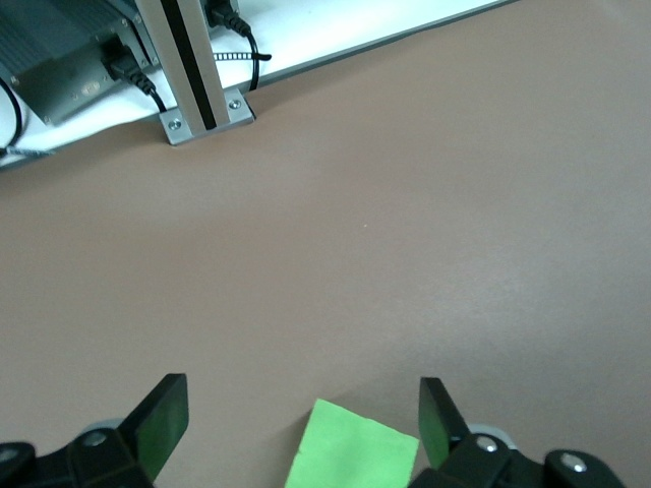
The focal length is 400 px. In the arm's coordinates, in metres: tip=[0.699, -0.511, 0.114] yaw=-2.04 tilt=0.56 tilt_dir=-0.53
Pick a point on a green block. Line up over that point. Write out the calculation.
Green block: pixel (347, 449)
Where the gripper would land: (307, 409)
Error right in the image ~ 0.020 m
Error up in the image ~ -0.020 m
Image right, in the arm's axes = (cos(yaw), sin(yaw)) = (cos(-2.04), sin(-2.04)) = (-0.452, -0.892)
Image up, in the arm's axes = (-sin(yaw), cos(yaw)) = (0.892, -0.452)
Move = error right * image right + error up * image up = 0.020 * (-0.452, -0.892) + (-0.020) * (0.892, -0.452) = (-0.027, -0.009) m
Target = tip + move = (0.699, -0.511) + (-0.027, -0.009) = (0.672, -0.520) m
Length of the move = sqrt((-0.027)**2 + (-0.009)**2) = 0.028 m
Lined up before moving (within 0.02 m)? 0.028 >= 0.02, so no
